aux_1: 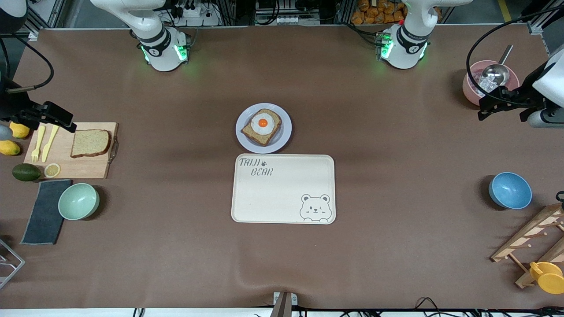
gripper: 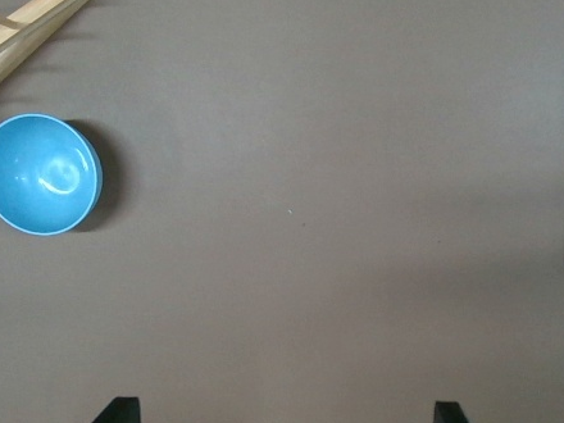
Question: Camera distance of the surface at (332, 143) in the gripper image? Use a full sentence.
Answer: The camera sees the surface at (332, 143) in the gripper image at a depth of 592 mm.

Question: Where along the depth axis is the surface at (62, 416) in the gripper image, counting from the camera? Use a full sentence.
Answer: Along the camera's viewing axis, the surface at (62, 416) in the gripper image is 664 mm out.

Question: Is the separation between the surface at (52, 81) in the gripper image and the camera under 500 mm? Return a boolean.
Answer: False

